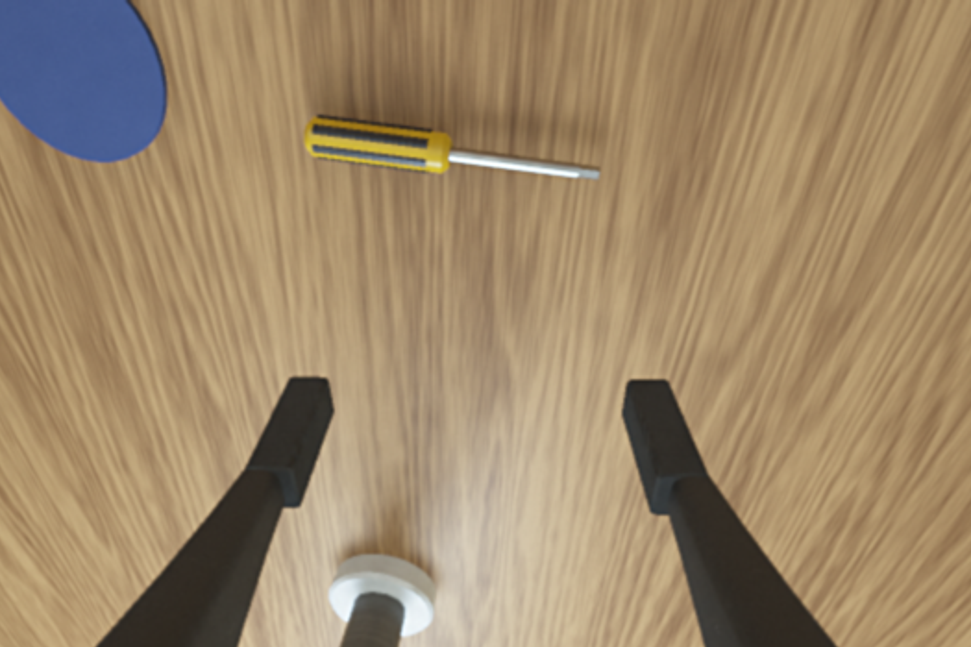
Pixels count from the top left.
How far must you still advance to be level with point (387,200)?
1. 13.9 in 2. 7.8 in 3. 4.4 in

2.

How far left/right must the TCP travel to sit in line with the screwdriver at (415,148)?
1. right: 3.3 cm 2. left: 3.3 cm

2.

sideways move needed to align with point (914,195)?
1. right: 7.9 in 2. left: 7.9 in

1.

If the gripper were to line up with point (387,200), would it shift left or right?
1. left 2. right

1.

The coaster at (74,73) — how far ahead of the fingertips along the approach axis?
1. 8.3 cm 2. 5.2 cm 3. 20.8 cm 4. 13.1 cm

3.

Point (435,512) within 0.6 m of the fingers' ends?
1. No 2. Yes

2.

